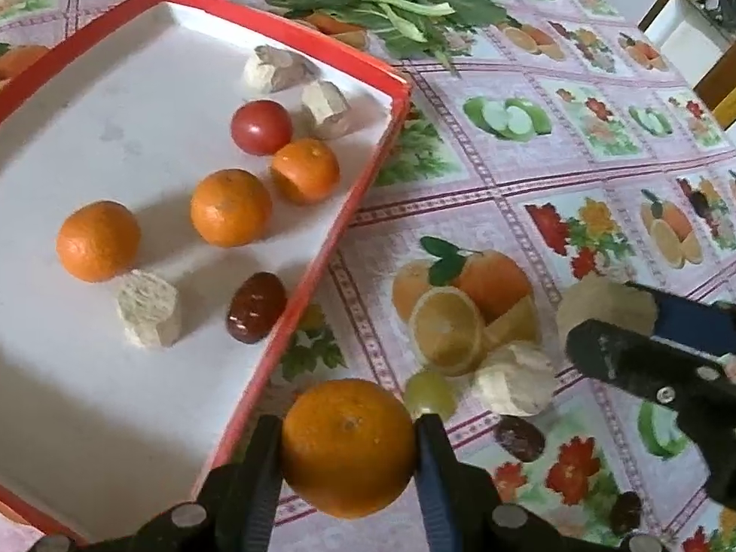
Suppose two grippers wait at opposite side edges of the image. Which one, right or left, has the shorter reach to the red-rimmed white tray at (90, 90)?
left
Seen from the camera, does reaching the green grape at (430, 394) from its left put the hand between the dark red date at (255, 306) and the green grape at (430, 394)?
yes
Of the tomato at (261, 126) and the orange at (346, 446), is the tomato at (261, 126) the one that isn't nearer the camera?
yes
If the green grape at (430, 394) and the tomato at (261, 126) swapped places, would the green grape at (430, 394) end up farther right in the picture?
no
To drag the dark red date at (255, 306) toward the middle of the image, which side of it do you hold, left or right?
right
